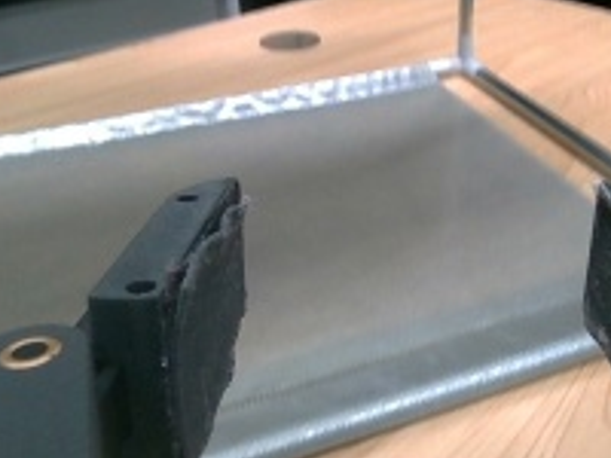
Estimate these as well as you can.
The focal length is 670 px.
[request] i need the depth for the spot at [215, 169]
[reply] Roughly 36.6 centimetres from the viewpoint.
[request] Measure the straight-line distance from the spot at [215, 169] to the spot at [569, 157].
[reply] approx 19.5 centimetres
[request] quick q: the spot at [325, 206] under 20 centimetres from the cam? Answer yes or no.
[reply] No
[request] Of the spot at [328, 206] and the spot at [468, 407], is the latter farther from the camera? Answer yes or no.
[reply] No
